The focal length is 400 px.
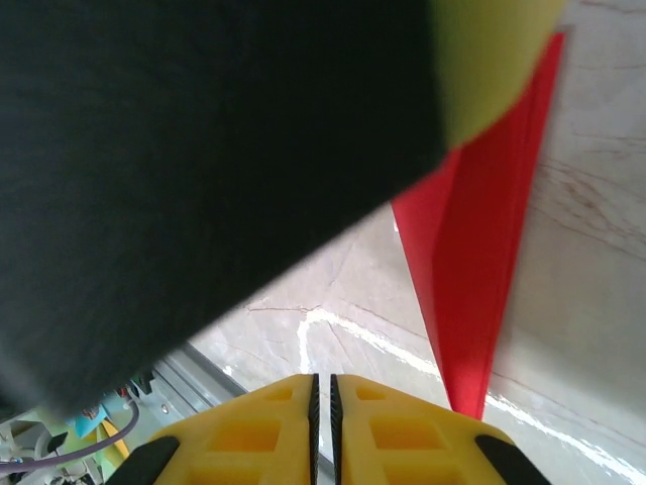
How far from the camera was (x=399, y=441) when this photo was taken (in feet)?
0.231

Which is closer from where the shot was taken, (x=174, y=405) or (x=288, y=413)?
(x=288, y=413)

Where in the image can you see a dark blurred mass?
(181, 151)

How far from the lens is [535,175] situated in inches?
3.15

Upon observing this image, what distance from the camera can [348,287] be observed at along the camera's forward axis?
0.436 feet

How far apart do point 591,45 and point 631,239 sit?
1.39 inches

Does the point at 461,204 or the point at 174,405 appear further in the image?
the point at 174,405

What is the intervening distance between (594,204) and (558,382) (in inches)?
1.74

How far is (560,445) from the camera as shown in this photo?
98mm

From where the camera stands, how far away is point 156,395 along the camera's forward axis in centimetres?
38.3

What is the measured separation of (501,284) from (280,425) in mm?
59

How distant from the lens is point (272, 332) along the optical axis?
0.182 metres

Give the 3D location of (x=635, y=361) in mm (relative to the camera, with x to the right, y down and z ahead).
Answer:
(64, 24, 79)

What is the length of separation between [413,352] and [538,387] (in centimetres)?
3.6

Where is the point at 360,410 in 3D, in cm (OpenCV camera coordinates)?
(0.8, 3.0, 7.0)

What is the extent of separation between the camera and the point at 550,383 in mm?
94

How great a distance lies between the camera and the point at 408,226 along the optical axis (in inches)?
4.12

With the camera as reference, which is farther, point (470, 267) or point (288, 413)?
point (470, 267)
